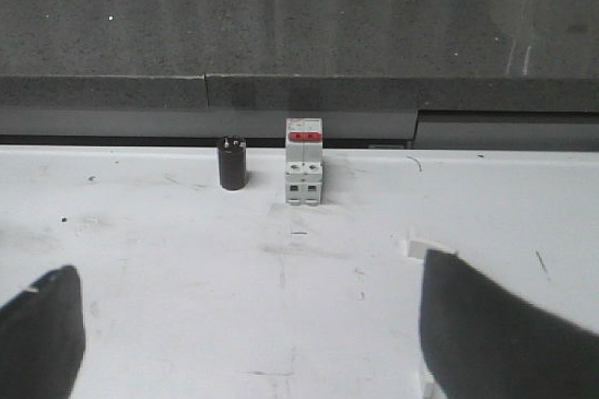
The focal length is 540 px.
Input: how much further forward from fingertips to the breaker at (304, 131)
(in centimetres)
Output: 40.7
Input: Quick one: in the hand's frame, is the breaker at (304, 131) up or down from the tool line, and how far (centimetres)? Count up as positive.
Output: -9.2
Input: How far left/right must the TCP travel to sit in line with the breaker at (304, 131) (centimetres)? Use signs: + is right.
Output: 5.2
